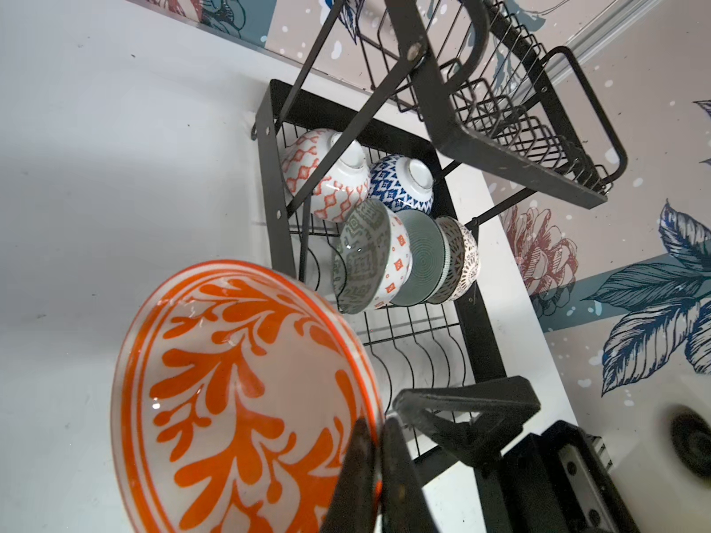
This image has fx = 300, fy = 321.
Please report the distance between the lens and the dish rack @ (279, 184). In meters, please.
Approximately 0.299 meters.

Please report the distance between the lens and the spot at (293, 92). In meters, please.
Approximately 0.285 meters.

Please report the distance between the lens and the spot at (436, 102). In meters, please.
Approximately 0.152 meters.

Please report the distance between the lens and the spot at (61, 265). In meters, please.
Approximately 0.245 meters.

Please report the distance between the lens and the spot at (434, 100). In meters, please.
Approximately 0.152 meters.

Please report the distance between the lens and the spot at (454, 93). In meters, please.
Approximately 0.145 meters.

